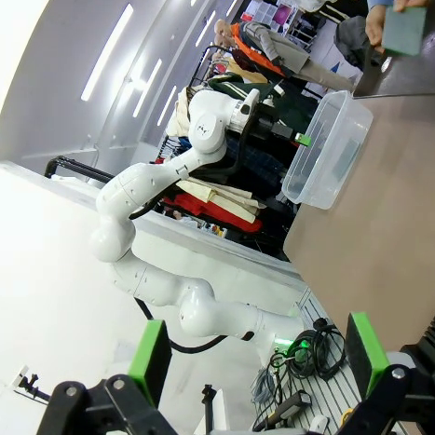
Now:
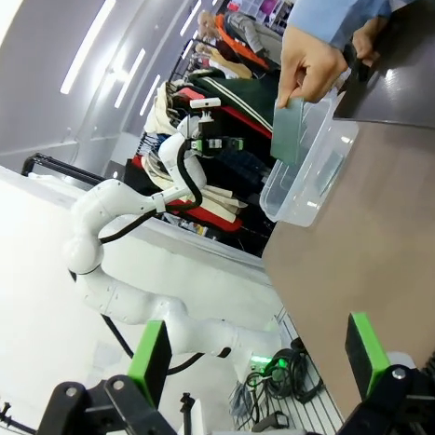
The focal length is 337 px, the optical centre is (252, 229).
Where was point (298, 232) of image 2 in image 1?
[319, 215]
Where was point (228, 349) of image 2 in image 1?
[251, 333]
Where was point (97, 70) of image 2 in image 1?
[116, 78]
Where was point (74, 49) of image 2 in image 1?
[95, 58]
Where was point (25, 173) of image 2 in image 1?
[48, 175]
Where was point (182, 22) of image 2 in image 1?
[197, 33]
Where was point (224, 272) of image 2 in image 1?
[244, 271]
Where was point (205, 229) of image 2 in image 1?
[224, 232]
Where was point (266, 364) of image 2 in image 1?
[289, 346]
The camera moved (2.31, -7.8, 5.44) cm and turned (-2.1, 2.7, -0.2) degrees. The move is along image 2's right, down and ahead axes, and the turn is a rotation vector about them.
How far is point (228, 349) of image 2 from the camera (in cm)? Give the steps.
In image 1: (251, 333)
Lens distortion: too large to triangulate
Depth ≈ 94.8 cm
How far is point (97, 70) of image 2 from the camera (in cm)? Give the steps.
In image 1: (116, 78)
Lens distortion: too large to triangulate
Depth ≈ 339.0 cm
